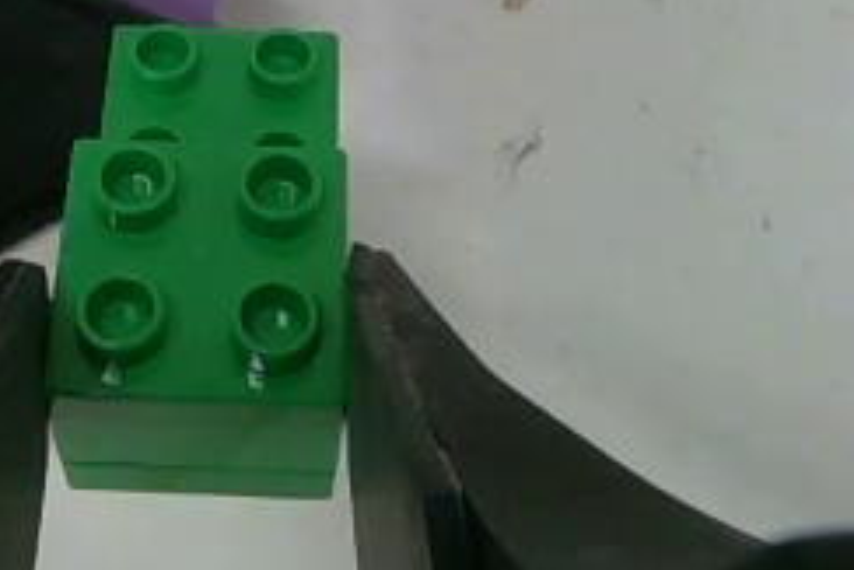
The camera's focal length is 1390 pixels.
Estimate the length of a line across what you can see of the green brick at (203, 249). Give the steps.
Real size ~ 5.7 cm
Endpoints: (194, 490), (212, 28)
Size in the image = sqrt((212 - 194)**2 + (490 - 28)**2) = 462 px
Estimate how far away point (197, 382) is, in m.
0.140
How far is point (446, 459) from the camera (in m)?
0.089
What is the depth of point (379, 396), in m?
0.104
